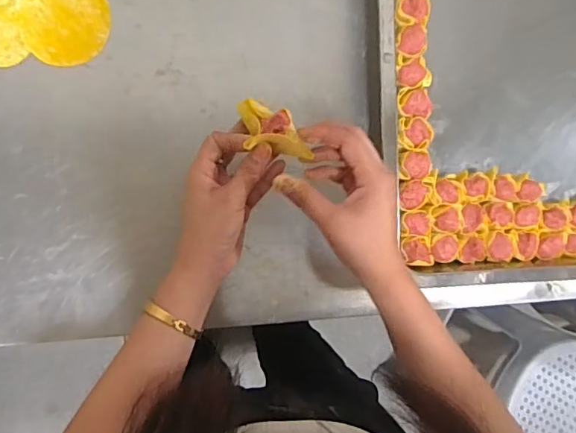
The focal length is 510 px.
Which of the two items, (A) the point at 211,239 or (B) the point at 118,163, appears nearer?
(A) the point at 211,239

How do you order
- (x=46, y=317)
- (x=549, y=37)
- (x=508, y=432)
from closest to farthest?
(x=508, y=432) → (x=46, y=317) → (x=549, y=37)

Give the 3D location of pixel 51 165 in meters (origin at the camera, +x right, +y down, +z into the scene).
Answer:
(-0.231, -0.049, 0.492)

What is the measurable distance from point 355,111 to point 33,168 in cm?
33.0

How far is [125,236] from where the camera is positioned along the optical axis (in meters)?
0.506

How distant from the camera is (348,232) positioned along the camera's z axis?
394 millimetres

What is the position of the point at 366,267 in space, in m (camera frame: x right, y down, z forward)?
(0.060, 0.041, 0.397)

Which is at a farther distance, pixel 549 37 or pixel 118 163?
pixel 549 37

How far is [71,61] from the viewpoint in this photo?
50.0 centimetres

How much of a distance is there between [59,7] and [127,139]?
13.7 cm

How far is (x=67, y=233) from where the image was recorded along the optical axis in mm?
490

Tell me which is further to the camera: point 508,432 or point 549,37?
point 549,37

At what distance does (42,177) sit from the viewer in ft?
1.605

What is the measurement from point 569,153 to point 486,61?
0.137 meters

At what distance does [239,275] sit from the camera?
0.523 meters

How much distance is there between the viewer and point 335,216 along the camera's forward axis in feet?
1.286

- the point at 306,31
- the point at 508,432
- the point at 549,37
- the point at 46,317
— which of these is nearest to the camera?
the point at 508,432

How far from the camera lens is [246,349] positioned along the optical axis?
133.5cm

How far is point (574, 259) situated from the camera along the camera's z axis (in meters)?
0.560

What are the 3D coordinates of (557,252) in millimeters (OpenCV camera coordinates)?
(286, 40, 555)

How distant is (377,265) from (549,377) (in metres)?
0.744

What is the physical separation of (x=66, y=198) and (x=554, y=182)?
0.517 m

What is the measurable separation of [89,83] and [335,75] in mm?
247
